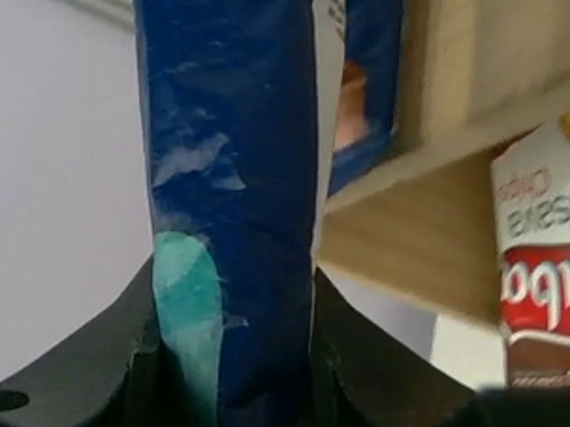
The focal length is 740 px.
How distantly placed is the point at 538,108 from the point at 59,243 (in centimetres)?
64.0

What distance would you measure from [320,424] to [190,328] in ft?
0.077

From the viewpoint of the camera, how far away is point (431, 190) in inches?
17.21

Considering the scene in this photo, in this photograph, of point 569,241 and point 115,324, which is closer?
point 115,324

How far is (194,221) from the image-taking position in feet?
0.326

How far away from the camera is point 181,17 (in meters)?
0.102

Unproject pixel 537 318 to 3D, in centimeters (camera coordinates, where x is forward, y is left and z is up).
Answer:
(39.8, -13.2, -5.5)

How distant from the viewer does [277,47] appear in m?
0.101

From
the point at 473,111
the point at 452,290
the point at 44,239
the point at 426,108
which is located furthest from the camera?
the point at 44,239

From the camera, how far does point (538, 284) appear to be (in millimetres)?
392

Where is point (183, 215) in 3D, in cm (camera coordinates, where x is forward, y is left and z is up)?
(10.0, 1.4, 0.0)

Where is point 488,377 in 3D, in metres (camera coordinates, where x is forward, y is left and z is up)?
(0.816, -0.217, -0.175)

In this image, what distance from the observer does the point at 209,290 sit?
97 mm

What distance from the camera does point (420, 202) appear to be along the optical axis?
43.2cm

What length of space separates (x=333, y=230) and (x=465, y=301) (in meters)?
0.094

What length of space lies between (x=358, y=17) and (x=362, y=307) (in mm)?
685

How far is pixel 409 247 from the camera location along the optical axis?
0.423m

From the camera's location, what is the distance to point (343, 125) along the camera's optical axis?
0.269m

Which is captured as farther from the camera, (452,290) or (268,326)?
(452,290)

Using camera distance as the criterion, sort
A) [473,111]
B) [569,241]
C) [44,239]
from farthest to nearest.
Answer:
1. [44,239]
2. [569,241]
3. [473,111]

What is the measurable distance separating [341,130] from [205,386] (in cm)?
18.4

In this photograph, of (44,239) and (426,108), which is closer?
(426,108)
